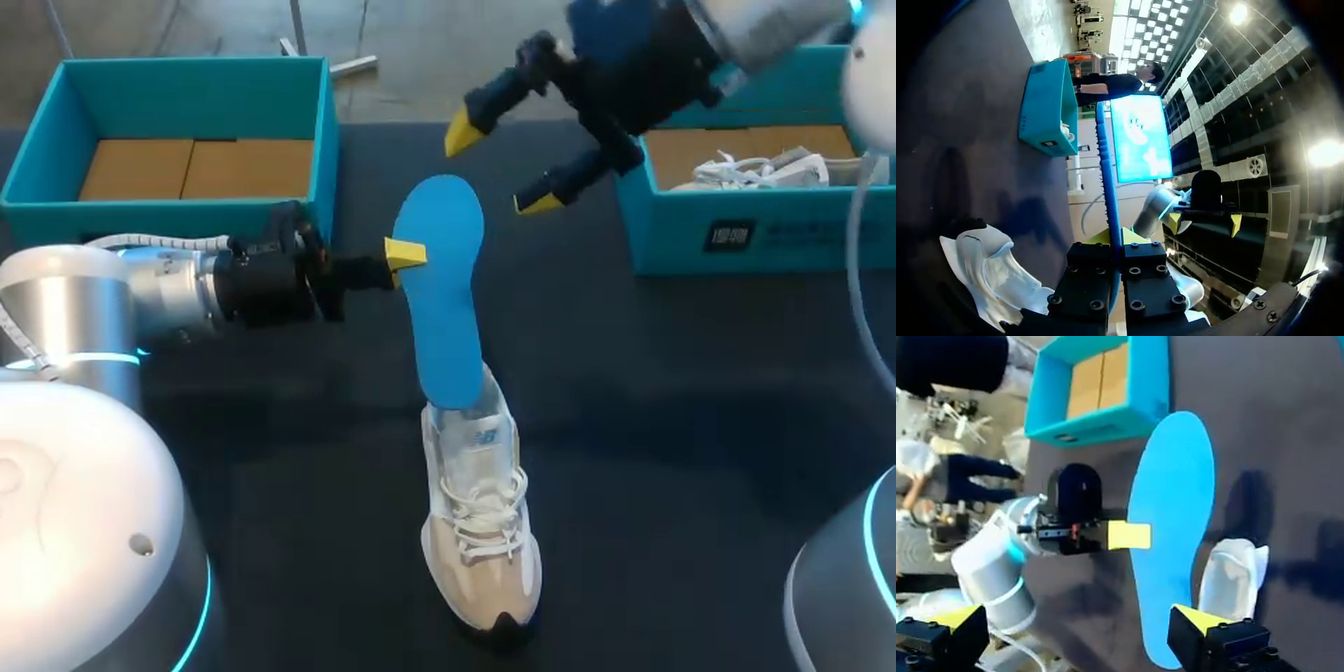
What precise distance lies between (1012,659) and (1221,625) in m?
1.682

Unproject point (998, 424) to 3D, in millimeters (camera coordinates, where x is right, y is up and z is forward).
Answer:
(-1665, 1152, 3165)

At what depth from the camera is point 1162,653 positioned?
0.731ft

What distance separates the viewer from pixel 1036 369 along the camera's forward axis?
645mm

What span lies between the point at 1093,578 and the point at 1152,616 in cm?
40.6

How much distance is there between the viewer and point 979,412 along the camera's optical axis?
3.821 meters

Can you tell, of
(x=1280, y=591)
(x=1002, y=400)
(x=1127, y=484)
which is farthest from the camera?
(x=1002, y=400)

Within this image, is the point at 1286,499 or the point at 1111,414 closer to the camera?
the point at 1286,499

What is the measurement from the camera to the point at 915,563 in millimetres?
2251

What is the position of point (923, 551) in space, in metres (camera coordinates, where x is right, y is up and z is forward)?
(-2.323, -0.562, 2.317)

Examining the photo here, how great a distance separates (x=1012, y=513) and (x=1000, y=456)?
3.040 m

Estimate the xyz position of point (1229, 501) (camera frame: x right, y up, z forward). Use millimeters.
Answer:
(197, 6, 423)

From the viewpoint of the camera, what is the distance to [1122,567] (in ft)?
1.845

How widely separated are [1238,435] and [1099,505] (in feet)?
0.956

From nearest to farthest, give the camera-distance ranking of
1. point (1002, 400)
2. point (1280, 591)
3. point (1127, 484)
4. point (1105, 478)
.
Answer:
1. point (1280, 591)
2. point (1127, 484)
3. point (1105, 478)
4. point (1002, 400)

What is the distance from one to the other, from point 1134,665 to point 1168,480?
48.0 cm

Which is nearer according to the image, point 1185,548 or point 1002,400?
point 1185,548

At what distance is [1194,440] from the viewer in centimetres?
20.8

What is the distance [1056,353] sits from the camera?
662mm

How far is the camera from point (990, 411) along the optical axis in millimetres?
3472

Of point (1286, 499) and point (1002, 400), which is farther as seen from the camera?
point (1002, 400)

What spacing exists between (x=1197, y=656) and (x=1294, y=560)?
14.23 inches

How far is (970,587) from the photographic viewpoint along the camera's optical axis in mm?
348
